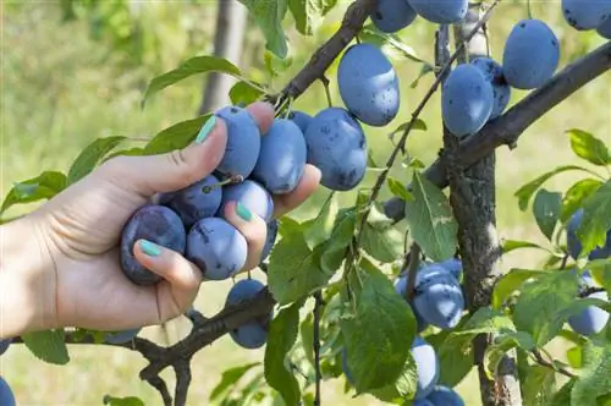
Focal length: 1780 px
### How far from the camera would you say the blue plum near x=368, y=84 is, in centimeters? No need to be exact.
89

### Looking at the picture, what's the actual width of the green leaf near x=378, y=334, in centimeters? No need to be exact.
4

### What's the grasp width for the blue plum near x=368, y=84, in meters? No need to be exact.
0.03

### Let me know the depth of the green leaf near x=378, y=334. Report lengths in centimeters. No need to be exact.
92

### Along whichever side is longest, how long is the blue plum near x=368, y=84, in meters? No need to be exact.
0.04

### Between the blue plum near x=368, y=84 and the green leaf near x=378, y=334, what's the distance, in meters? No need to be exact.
0.13

